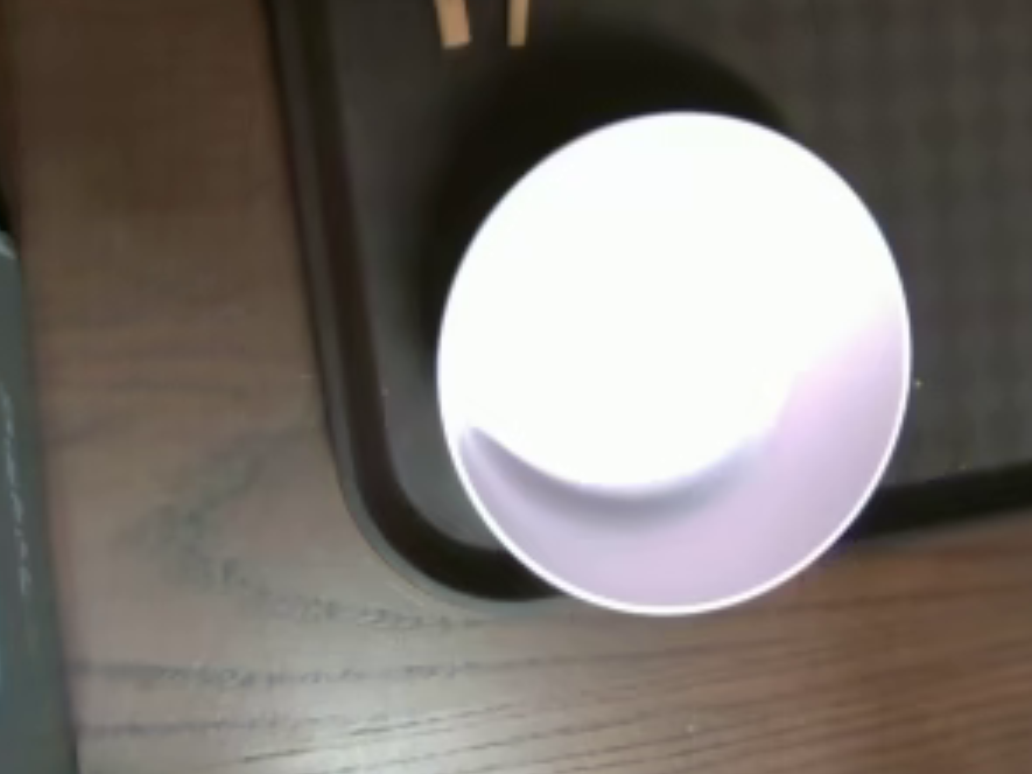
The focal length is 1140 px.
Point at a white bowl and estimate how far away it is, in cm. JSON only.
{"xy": [673, 341], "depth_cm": 31.3}
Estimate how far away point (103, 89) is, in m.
0.28
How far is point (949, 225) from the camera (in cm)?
33.1
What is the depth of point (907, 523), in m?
0.34
